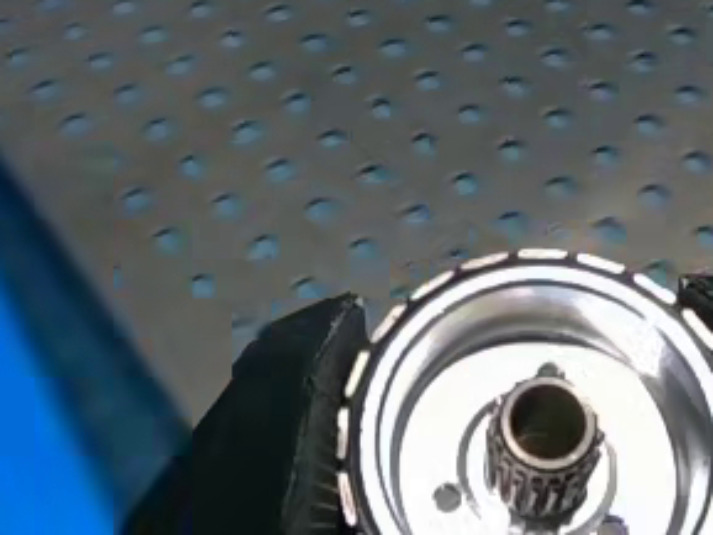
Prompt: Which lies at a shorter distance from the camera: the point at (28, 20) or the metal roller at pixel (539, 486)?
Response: metal roller at pixel (539, 486)

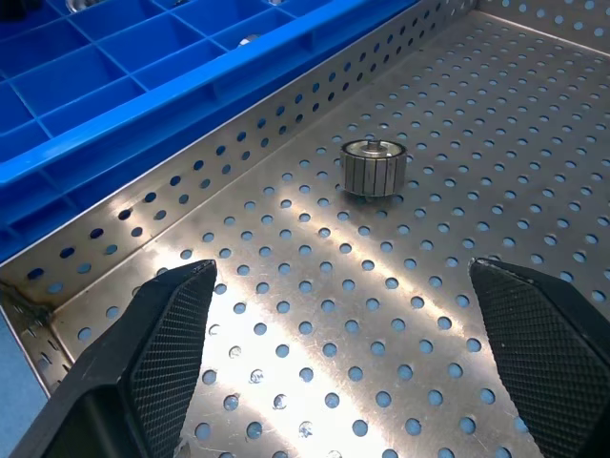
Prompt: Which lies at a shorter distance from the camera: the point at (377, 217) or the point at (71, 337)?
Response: point at (71, 337)

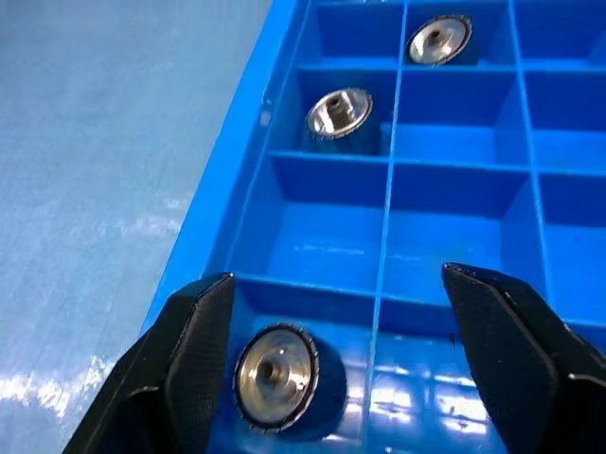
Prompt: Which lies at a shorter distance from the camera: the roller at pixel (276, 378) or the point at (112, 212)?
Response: roller at pixel (276, 378)

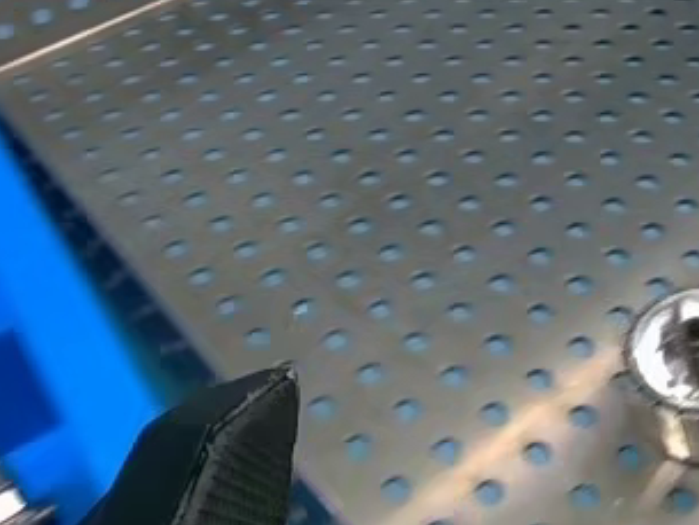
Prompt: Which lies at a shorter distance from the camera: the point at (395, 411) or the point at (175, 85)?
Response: point at (395, 411)

